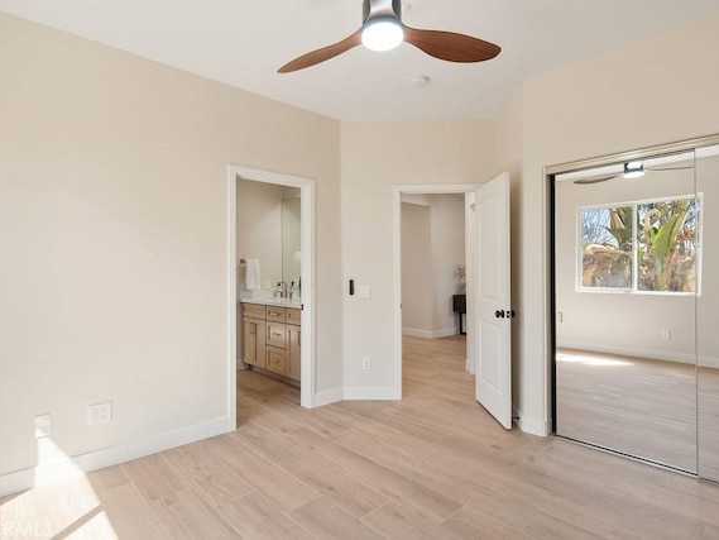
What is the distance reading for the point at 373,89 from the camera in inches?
129

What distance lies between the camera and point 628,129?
269 centimetres

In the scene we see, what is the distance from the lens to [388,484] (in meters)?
2.37

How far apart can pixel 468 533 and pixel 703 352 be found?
1.89 m

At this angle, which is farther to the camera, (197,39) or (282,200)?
(282,200)

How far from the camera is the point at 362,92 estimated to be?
11.0ft

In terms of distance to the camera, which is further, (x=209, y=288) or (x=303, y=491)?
(x=209, y=288)

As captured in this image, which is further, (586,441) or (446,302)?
(446,302)

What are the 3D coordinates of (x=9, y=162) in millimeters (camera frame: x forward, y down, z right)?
(2307, -610, -1988)

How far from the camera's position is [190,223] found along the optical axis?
2.99 meters

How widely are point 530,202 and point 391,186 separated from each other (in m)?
1.31

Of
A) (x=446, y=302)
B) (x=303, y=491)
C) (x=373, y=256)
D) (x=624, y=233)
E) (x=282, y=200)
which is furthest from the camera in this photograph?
(x=446, y=302)

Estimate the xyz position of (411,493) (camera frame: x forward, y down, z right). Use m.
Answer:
(2.27, 1.26, 0.29)

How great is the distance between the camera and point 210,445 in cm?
291

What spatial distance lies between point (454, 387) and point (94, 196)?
143 inches

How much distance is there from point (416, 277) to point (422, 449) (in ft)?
15.6

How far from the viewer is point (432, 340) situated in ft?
22.8

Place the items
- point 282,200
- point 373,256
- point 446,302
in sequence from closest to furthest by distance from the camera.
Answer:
point 373,256 → point 282,200 → point 446,302

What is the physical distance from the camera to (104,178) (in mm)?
2619

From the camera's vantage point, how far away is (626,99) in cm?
269

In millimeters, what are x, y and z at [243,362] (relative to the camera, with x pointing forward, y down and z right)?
(5003, 1141, -1436)

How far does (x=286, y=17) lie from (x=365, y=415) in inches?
118

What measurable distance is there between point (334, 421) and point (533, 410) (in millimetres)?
1592
